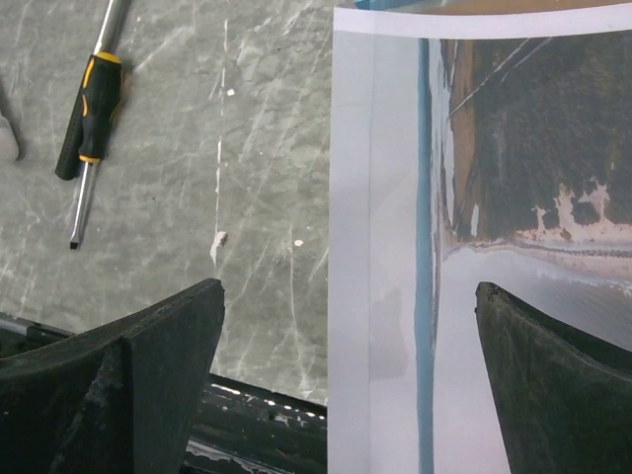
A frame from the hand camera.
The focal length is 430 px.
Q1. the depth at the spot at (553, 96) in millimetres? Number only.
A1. 264

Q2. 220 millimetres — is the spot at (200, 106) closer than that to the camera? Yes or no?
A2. no

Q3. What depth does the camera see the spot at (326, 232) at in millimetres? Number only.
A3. 345

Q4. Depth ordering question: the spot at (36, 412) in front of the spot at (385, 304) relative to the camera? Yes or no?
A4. yes

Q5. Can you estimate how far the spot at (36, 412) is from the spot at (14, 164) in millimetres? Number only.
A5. 546

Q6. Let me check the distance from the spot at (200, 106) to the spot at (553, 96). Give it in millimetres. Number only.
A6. 287

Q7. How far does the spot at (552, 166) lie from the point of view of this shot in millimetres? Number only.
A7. 266

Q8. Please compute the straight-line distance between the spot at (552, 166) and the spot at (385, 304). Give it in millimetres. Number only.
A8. 152

